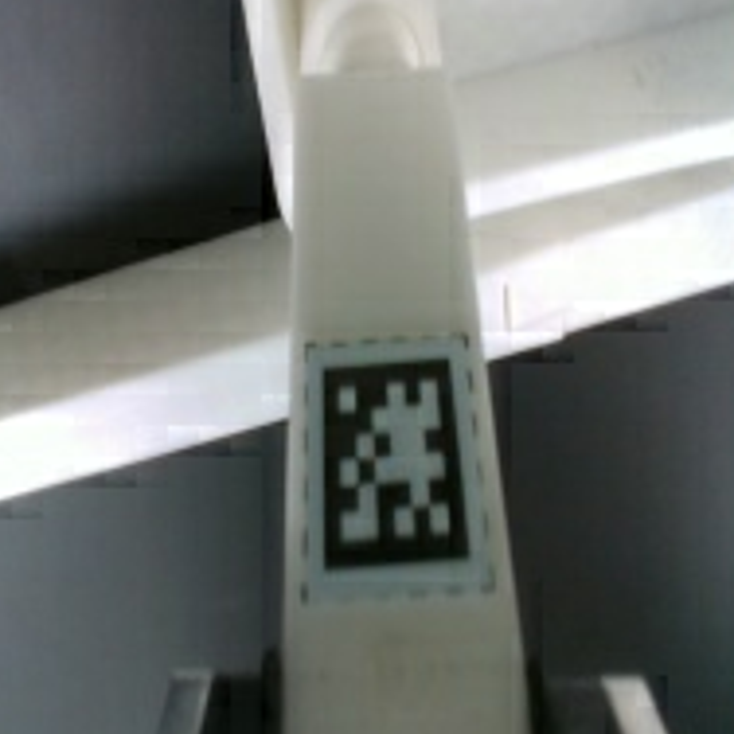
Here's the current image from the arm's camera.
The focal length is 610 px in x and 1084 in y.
### Depth ordering question: pixel [162, 665] in front of pixel [107, 103] relative to the camera?
(1) No
(2) Yes
(1)

### From where this photo was taken, how far away is pixel [5, 329]?
(1) 11.7cm
(2) 20.1cm
(2)

### Let me know the depth of pixel [548, 653].
(1) 8.4cm
(2) 32.1cm
(3) 4.3cm
(4) 16.4cm
(2)

### What is the depth value of pixel [583, 673]?
(1) 33.2cm
(2) 17.0cm
(1)

### Which is closer: pixel [251, 95], pixel [560, 575]?
(1) pixel [560, 575]
(2) pixel [251, 95]
(2)

### Distance between pixel [251, 95] and pixel [583, 673] please
(1) 9.7cm
(2) 25.5cm
(3) 15.7cm
(4) 41.3cm
(2)

### how far pixel [5, 329] from pixel [107, 103]
(1) 28.0cm
(2) 6.1cm
(3) 13.1cm
(4) 2.8cm
(2)

